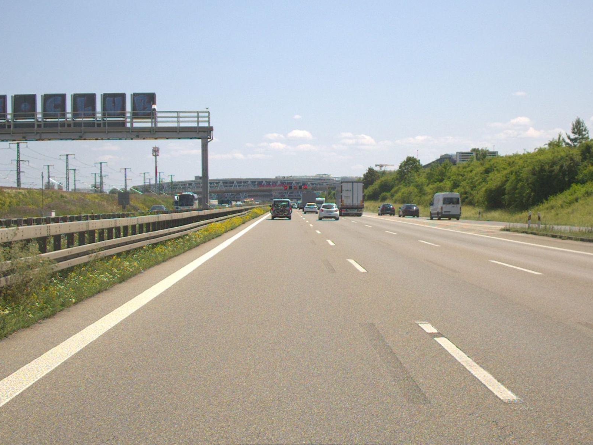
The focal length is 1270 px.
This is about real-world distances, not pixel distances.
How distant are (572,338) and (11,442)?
312 inches

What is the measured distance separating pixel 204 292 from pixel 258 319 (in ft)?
15.4

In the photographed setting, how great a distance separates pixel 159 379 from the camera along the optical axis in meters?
10.9

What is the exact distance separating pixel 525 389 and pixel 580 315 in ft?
22.9

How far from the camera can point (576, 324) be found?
15.9 m

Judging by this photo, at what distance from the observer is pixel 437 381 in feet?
35.3

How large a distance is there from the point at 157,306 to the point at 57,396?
27.0 ft

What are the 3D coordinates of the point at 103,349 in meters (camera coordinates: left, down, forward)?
(1.97, 1.29, 12.95)

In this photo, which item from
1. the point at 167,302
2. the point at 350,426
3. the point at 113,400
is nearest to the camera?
the point at 350,426

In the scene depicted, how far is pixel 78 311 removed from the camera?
17.2 m

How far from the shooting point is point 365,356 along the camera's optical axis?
12.5 m

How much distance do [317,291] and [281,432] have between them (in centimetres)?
1287

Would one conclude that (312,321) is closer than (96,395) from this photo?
No

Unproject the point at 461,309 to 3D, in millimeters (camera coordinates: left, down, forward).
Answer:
(-2333, 1220, 17902)

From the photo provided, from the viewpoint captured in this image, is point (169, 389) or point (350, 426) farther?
point (169, 389)

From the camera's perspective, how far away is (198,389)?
10.2 metres

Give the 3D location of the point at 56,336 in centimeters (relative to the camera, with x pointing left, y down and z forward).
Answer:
(269, 126, 1421)

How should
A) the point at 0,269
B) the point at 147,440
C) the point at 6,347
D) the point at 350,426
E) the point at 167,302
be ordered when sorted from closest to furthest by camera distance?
the point at 147,440 → the point at 350,426 → the point at 6,347 → the point at 0,269 → the point at 167,302

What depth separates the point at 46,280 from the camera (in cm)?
1701

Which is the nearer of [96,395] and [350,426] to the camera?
[350,426]

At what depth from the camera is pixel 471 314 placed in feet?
56.7

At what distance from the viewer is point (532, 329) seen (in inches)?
602

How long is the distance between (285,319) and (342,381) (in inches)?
223
